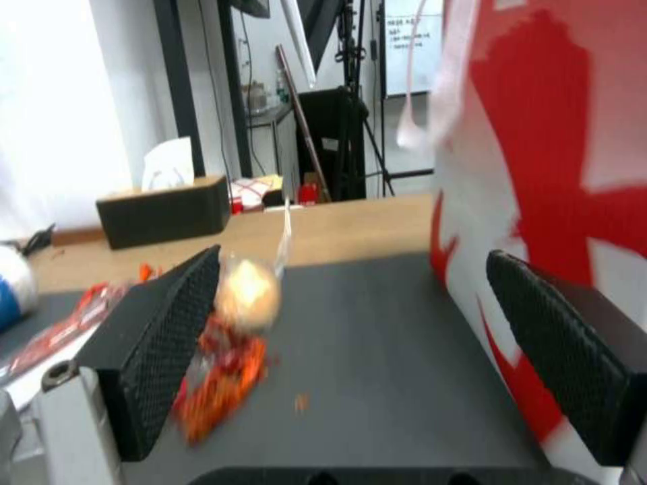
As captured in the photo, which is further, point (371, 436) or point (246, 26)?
point (246, 26)

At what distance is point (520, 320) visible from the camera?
4.07 inches

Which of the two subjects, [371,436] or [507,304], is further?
[371,436]

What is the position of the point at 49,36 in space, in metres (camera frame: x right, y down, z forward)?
(-0.544, -0.305, 0.640)

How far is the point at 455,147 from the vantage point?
0.984 ft

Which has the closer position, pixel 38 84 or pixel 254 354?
pixel 254 354

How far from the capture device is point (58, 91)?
26.36 inches

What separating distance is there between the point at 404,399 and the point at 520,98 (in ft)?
0.645

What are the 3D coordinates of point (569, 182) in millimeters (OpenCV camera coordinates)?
(131, -24, 174)

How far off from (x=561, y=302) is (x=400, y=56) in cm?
247.3

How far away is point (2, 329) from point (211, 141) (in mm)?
708

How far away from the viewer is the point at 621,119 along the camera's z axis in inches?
5.74

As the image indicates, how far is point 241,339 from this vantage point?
0.354 m

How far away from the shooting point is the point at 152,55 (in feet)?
2.660

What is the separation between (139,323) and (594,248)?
7.97 inches

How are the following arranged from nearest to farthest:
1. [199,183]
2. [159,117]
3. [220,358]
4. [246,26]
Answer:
1. [220,358]
2. [199,183]
3. [159,117]
4. [246,26]

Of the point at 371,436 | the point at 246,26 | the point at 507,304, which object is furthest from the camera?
the point at 246,26

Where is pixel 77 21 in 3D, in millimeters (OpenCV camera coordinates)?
(-482, -322, 631)

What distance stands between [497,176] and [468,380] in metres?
0.142

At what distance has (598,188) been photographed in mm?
160

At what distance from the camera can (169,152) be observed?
0.664 metres

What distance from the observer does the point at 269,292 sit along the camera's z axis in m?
0.391

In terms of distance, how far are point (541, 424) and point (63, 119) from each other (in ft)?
2.738
